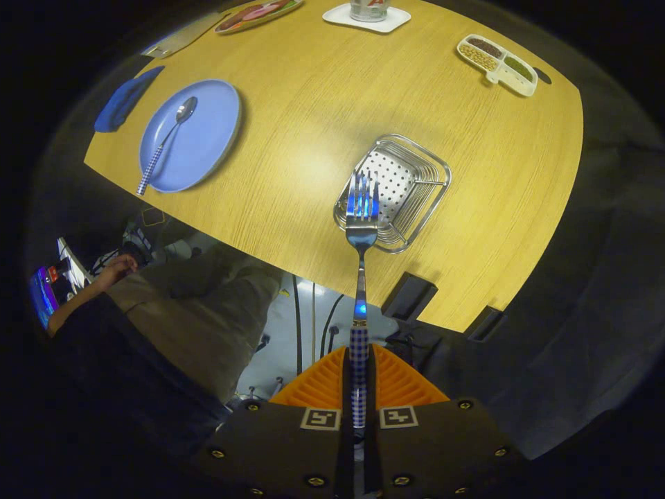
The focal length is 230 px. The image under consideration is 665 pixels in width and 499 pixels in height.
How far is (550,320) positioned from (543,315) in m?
0.039

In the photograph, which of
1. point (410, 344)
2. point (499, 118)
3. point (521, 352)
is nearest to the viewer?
point (499, 118)

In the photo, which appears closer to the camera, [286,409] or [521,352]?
[286,409]

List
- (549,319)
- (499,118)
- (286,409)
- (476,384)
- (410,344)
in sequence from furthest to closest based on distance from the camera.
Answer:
(410,344) > (476,384) > (549,319) > (499,118) > (286,409)

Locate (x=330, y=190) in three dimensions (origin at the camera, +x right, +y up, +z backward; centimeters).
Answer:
(-0.4, 8.5, -27.7)

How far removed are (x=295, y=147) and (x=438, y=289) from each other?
0.999 feet

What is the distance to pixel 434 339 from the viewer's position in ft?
3.800

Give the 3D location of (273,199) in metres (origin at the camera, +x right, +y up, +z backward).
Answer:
(-0.078, 0.075, -0.286)

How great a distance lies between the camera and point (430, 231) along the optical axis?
0.284 metres

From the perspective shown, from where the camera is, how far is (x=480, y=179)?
252mm

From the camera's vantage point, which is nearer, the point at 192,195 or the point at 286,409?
the point at 286,409

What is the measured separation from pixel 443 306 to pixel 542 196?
0.276 metres

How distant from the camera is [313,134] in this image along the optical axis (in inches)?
10.02

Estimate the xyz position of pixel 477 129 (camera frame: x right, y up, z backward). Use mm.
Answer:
(195, 198, -228)

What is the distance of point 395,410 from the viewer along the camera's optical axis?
0.198 feet

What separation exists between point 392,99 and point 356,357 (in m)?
0.324

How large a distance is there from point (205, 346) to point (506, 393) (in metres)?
0.904

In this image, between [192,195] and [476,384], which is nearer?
[192,195]

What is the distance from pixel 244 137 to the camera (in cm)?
25.9

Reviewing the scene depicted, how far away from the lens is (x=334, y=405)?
74mm

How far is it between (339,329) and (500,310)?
108.1 cm

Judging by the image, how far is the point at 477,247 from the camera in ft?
0.926

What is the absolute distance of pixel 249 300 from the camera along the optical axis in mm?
537
